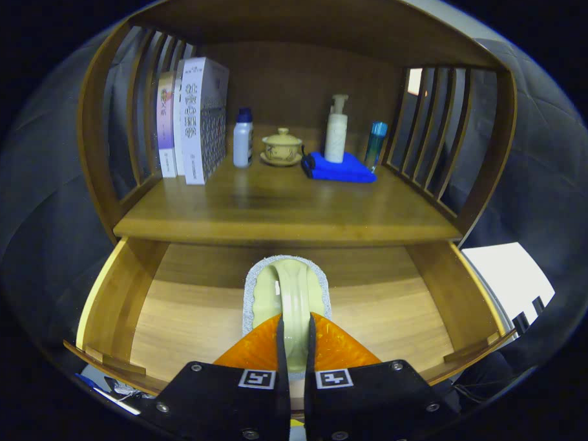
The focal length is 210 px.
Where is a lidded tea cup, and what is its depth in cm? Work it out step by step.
Location: (282, 147)
Edge pixels: (263, 147), (301, 147)
Size in the image = 301 - 263 = 38 px
Actual size ~ 7.4 cm
Depth = focal length * actual size / size in the image = 210 * 7.4 / 38 = 40.9 cm
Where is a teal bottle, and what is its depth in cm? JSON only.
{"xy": [374, 143], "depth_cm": 41.0}
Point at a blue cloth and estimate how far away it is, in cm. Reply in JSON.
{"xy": [339, 168], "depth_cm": 39.7}
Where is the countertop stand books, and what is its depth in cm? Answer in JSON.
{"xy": [193, 121], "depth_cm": 24.8}
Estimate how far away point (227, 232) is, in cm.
23.8
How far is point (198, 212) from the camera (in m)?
0.263
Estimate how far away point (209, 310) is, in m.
0.255
